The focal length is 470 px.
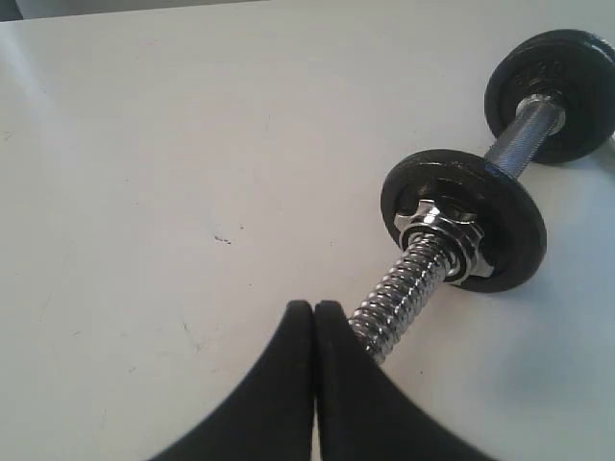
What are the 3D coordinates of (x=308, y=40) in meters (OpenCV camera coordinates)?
(0.004, -0.203, 0.572)

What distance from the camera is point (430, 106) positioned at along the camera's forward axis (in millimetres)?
442

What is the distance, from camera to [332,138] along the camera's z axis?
404 mm

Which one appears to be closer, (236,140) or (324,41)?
(236,140)

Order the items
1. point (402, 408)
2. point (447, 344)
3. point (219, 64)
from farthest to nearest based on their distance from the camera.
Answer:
point (219, 64) > point (447, 344) > point (402, 408)

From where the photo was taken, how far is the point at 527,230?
228 mm

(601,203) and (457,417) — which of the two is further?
(601,203)

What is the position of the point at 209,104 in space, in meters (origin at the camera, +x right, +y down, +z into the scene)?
(-0.094, -0.102, 0.460)

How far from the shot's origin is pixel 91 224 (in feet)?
1.10

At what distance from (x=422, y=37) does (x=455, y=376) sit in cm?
44.2

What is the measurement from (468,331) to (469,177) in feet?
0.29

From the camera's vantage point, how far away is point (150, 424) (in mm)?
230

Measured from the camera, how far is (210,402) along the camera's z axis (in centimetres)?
23.6

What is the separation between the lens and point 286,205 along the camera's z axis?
340mm

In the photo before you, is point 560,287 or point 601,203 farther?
point 601,203

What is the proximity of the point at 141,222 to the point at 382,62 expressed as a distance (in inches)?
12.58

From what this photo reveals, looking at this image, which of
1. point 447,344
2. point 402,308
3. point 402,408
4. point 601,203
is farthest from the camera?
point 601,203

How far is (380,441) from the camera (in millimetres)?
66

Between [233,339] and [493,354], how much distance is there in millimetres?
138

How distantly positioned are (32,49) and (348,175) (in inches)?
17.84

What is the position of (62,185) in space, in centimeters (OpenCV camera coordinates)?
(-18.8, -1.8, 37.0)

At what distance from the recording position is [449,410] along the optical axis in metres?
0.23

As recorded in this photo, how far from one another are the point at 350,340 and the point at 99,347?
215mm
